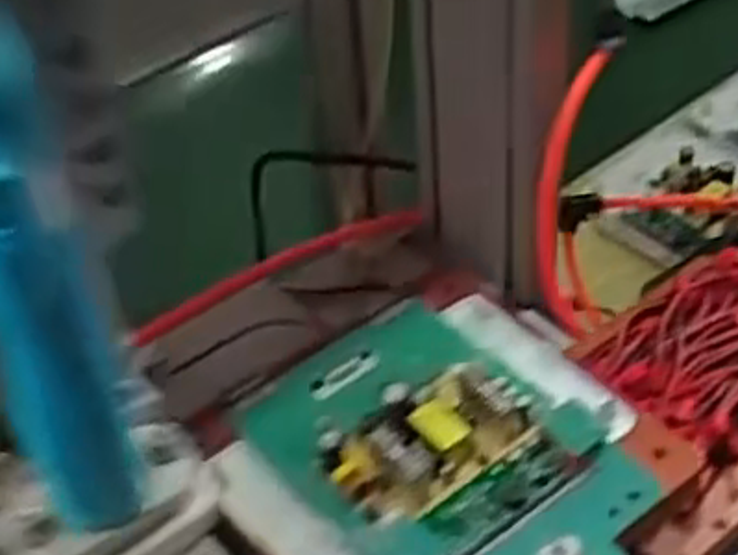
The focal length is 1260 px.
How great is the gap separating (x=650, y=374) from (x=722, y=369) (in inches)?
1.59

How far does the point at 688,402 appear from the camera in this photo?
25.74 inches

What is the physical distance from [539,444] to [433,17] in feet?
0.770

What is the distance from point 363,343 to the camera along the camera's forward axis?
66.3 centimetres

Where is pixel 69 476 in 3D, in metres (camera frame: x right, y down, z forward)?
(-0.091, 0.061, 0.388)

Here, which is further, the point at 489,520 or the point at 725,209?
the point at 725,209

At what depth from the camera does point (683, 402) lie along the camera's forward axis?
65.3 centimetres

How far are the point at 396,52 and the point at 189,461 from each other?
0.332m

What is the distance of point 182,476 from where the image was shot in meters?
0.418

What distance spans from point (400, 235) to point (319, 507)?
0.856ft

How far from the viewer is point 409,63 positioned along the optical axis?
706mm

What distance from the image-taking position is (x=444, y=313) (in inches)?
26.69

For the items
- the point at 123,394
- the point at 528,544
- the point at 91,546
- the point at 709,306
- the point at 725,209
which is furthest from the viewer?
the point at 725,209

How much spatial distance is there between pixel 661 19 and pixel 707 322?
0.541 m

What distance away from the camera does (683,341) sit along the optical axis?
2.268 feet

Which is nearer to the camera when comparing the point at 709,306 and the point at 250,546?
the point at 250,546

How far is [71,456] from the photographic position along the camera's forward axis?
385 millimetres

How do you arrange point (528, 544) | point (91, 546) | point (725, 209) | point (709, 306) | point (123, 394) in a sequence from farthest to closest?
point (725, 209) > point (709, 306) > point (528, 544) > point (123, 394) > point (91, 546)

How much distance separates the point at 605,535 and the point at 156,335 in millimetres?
296

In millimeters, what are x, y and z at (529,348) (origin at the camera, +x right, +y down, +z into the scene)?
(85, 38, 657)

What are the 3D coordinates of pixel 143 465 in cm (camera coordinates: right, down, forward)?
(-7.3, 6.1, 40.9)

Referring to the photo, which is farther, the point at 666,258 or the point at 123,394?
the point at 666,258

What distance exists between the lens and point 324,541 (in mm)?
579
